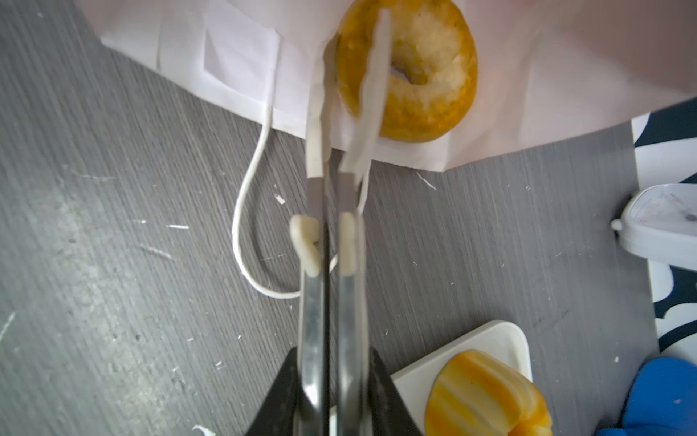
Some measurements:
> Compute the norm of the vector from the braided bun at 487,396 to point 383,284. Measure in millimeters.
Approximately 98mm
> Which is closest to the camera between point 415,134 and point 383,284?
Point 415,134
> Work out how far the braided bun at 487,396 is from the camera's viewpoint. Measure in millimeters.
Approximately 168mm
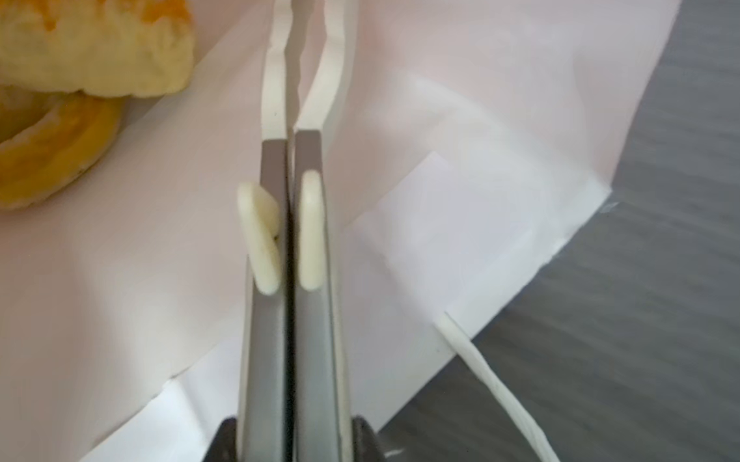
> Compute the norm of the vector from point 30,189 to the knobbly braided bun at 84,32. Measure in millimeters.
Approximately 84mm
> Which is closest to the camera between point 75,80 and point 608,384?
Point 608,384
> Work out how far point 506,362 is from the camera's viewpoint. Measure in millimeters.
Approximately 163mm
